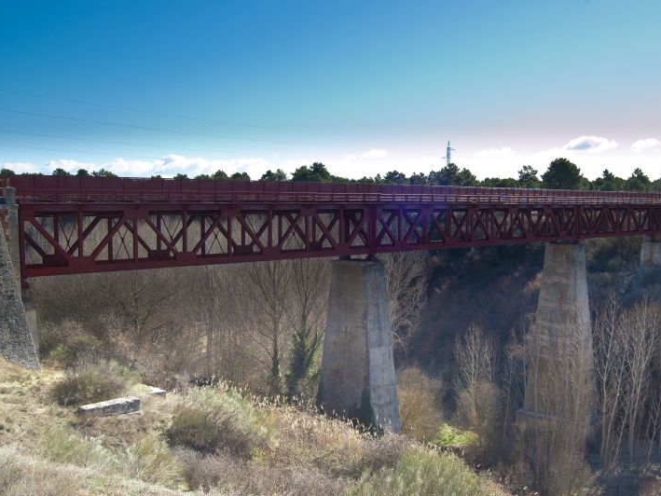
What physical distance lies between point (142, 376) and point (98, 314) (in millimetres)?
17453

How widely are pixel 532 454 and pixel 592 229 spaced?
1498 cm

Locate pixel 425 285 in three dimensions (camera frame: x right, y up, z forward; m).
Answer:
(8.81, -3.50, 57.82)

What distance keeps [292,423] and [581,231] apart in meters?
25.4

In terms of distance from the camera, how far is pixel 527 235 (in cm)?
3228

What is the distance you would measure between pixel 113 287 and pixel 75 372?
22438 mm

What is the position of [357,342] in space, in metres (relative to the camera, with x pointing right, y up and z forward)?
(1.10, -3.84, 25.40)

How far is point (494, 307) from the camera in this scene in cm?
5539

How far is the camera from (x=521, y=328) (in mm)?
48657

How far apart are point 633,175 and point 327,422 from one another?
59.9 m

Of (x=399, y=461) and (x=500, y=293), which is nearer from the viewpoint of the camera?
(x=399, y=461)

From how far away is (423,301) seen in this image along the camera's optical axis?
175 feet

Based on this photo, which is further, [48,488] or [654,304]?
[654,304]

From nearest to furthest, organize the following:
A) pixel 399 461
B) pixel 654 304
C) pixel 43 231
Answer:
pixel 399 461 → pixel 43 231 → pixel 654 304

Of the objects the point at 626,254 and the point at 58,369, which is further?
the point at 626,254

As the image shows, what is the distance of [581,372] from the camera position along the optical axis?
1138 inches

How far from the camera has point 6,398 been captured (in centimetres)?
1444

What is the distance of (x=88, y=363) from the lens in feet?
59.3

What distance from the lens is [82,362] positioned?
1799 centimetres

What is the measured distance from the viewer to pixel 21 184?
1930 centimetres

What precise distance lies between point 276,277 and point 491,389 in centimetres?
1430

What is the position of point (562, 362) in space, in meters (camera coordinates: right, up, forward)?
(11.73, -5.77, 31.38)

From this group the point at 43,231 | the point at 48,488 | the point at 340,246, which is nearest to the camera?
the point at 48,488
